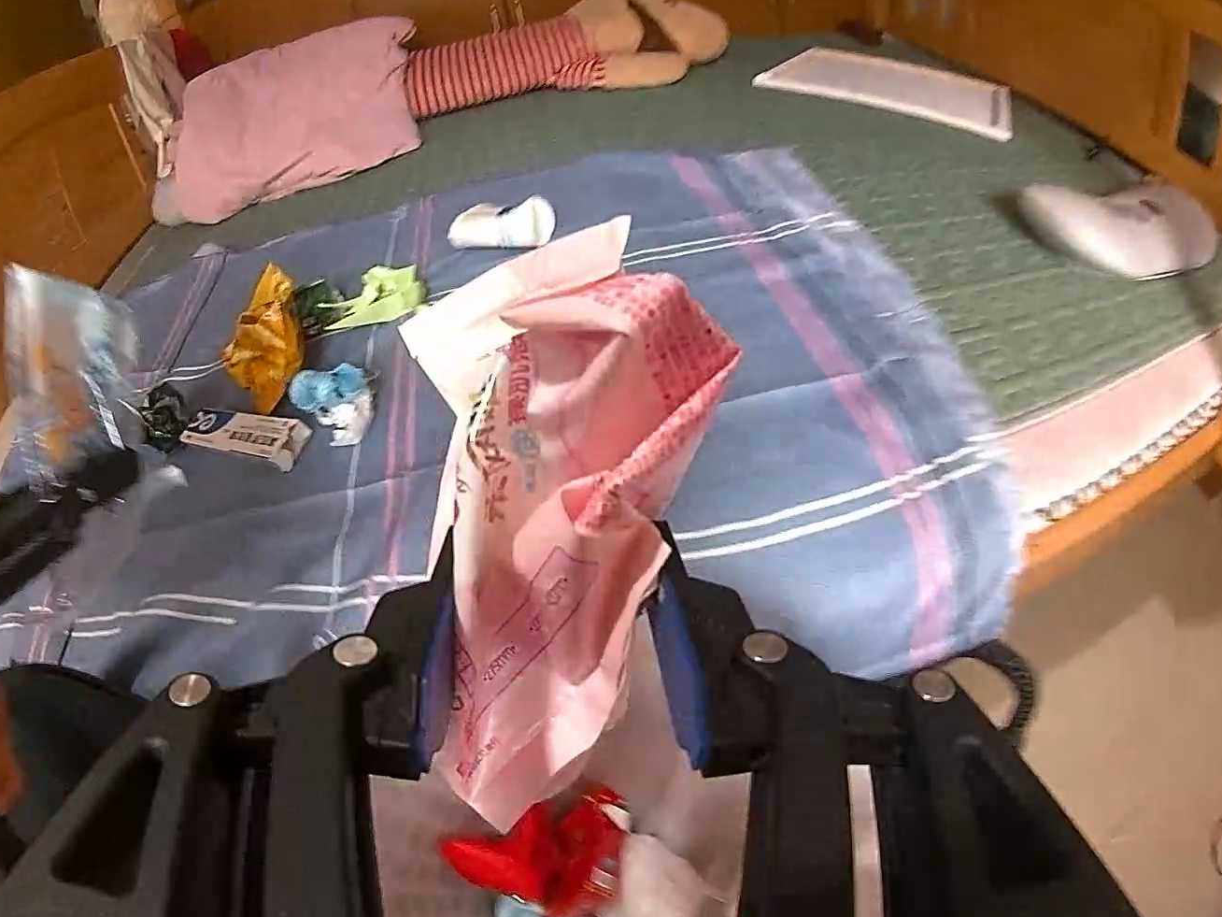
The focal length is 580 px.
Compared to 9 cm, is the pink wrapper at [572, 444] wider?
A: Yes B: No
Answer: B
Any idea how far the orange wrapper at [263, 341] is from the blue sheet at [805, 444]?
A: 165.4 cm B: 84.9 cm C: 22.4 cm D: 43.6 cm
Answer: D
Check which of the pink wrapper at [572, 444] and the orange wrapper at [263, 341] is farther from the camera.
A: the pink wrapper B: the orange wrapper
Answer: B
